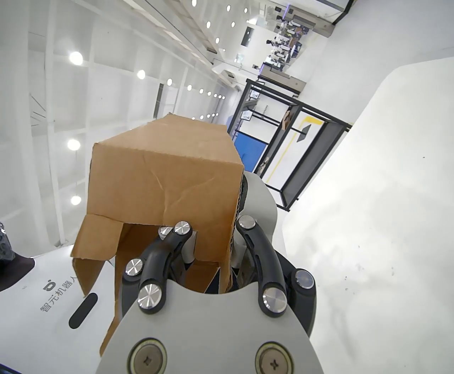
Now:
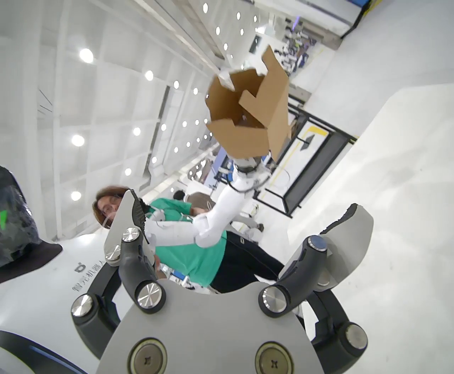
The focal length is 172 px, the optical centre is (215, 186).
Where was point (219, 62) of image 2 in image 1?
[211, 57]
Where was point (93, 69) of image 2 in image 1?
[84, 71]
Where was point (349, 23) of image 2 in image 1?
[340, 9]
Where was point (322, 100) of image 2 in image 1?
[316, 89]
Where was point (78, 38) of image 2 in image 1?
[67, 42]
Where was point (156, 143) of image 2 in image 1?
hidden
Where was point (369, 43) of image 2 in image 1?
[364, 27]
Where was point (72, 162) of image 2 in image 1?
[69, 167]
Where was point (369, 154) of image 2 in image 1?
[365, 144]
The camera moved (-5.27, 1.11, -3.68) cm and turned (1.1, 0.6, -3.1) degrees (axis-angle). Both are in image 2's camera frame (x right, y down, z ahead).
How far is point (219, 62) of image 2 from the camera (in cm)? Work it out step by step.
Match in image 1: (211, 57)
Lens distortion: too large to triangulate
Depth ≈ 543.5 cm
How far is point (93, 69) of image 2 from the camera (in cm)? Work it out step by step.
Match in image 1: (84, 71)
Lens distortion: too large to triangulate
Depth ≈ 298.7 cm
